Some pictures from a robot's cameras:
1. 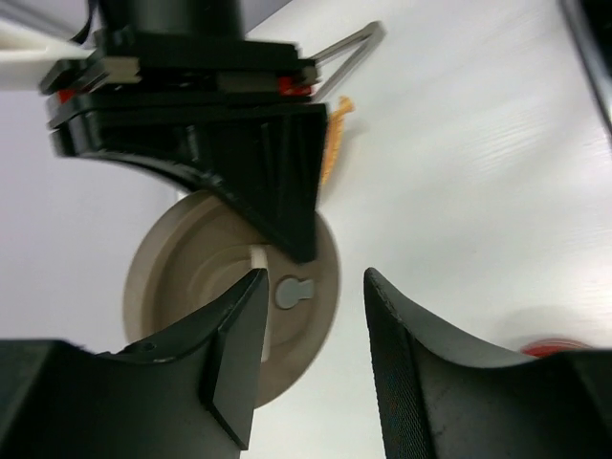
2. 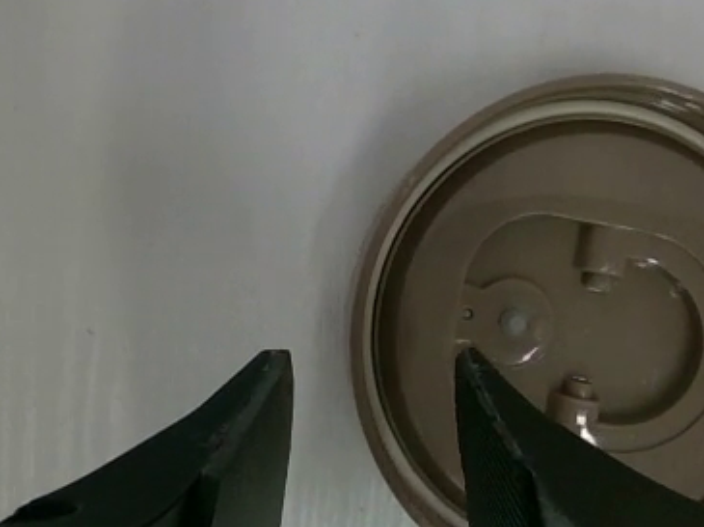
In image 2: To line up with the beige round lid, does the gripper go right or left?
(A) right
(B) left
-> (A) right
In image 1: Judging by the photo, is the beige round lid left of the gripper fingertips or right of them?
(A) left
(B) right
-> (A) left
